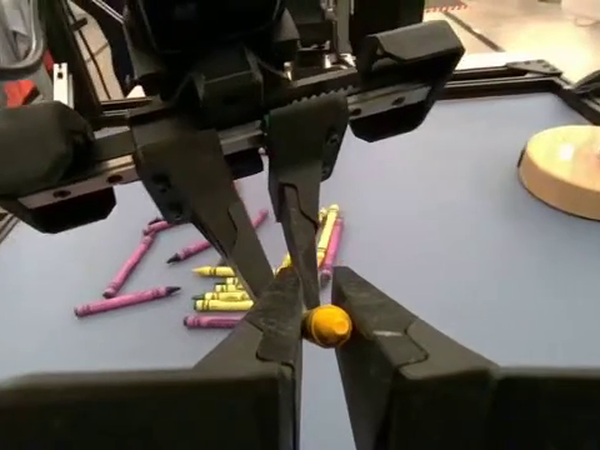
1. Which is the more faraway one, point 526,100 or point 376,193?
Point 526,100
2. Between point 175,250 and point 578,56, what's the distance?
3.534 m
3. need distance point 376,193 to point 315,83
0.313 m
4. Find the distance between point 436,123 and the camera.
0.578 m
